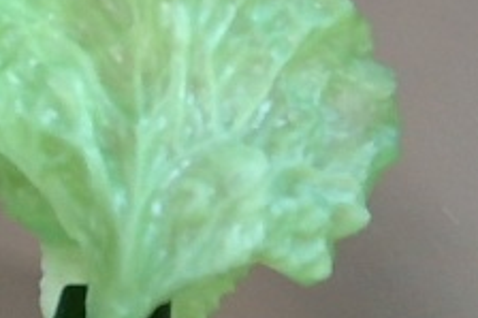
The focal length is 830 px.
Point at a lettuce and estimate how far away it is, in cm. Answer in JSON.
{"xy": [148, 45], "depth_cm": 15.2}
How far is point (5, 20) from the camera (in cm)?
15.4
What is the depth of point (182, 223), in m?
0.143
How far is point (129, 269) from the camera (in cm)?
13.9
